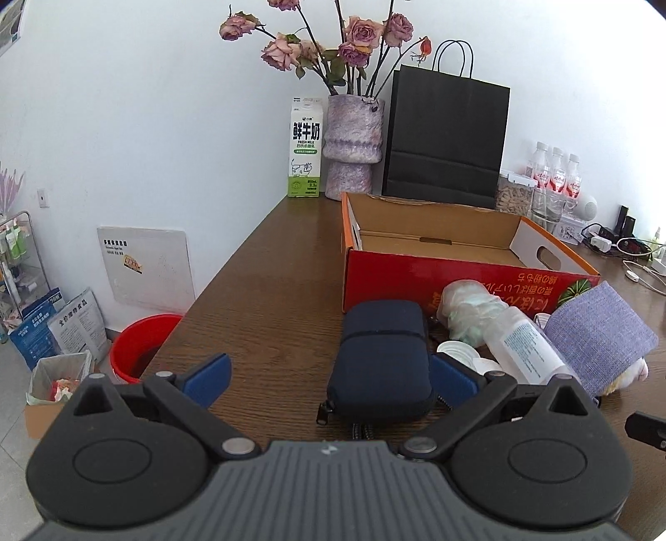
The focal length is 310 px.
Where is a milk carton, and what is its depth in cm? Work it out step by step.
Location: (305, 150)
Edges: (289, 147), (321, 148)
Size in pixels = √((321 - 289)² + (148 - 147)²) = 32 px
Actual size ≈ 7.0 cm
Distance from the camera = focal length · actual size / size in pixels = 310 · 7.0 / 32 = 67.8 cm
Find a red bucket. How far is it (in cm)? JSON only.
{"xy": [137, 346], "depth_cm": 93.1}
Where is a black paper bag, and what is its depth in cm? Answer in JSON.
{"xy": [448, 142], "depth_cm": 59.4}
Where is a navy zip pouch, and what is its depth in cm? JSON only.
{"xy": [381, 358], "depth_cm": 20.7}
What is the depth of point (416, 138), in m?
0.600
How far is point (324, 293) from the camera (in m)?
0.349
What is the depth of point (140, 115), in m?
0.717
